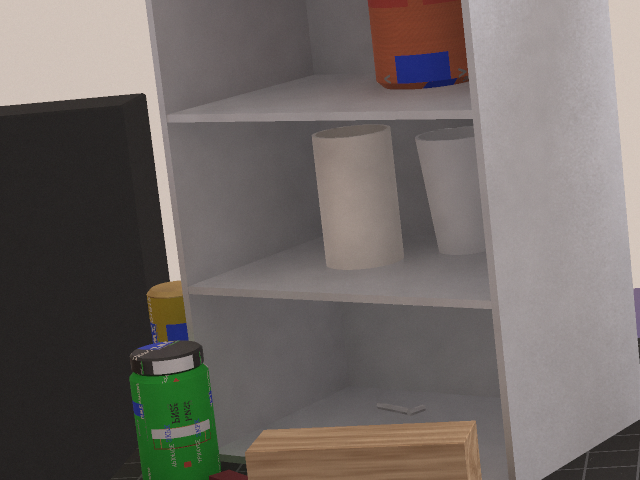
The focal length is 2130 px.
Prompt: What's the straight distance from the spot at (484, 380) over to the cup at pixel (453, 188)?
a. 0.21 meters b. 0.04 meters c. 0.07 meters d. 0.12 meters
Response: a.

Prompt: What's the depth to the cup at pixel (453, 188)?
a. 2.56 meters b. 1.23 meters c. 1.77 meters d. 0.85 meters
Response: c.

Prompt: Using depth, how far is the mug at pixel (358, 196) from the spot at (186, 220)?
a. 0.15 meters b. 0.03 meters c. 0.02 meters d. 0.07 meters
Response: a.

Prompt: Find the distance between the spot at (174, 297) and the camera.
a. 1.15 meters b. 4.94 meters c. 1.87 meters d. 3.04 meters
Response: c.

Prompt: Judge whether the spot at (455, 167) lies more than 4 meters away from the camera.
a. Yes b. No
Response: b.

